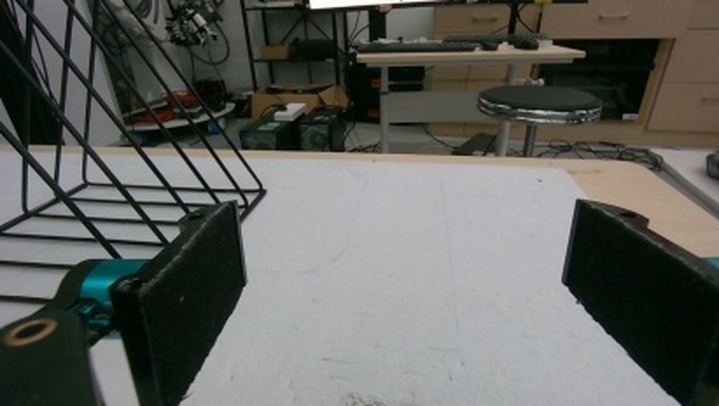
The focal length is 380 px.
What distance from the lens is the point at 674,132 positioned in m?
2.148

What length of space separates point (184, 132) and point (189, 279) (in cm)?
299.9

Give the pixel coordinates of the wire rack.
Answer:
[125, 142]

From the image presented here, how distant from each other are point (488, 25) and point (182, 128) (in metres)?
2.165

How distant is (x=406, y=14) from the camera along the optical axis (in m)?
2.684

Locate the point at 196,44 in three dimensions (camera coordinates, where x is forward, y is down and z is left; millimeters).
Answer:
(2699, -1126, 1156)

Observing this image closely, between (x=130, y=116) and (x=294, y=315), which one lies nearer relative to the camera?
(x=294, y=315)

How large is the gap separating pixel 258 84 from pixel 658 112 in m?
2.824

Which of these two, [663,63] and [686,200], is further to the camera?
[663,63]

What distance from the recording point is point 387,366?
0.178 meters

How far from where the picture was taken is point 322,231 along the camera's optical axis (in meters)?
0.289

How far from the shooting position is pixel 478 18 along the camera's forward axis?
7.105 feet

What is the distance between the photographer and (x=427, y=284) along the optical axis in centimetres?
23.0

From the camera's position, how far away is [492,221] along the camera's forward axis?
0.293 meters

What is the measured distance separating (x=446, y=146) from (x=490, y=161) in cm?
200.3

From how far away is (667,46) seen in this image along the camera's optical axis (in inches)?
78.32

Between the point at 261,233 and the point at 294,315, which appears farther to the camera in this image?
the point at 261,233

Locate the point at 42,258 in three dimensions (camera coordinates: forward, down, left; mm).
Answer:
(266, 39, 222)
